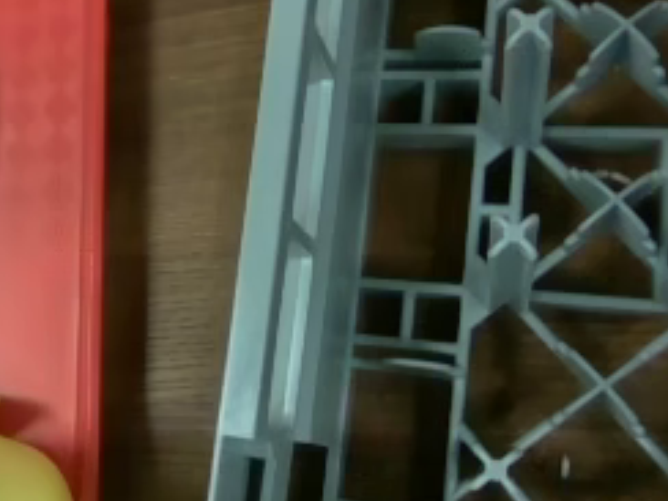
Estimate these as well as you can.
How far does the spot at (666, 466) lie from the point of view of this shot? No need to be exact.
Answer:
11 in
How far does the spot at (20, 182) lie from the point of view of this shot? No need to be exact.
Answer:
14 in
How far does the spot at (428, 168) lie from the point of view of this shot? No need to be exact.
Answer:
12 in
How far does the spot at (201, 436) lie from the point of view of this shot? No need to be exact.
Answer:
12 in
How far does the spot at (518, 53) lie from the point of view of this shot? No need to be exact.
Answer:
9 in
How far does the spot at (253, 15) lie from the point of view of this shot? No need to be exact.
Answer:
14 in
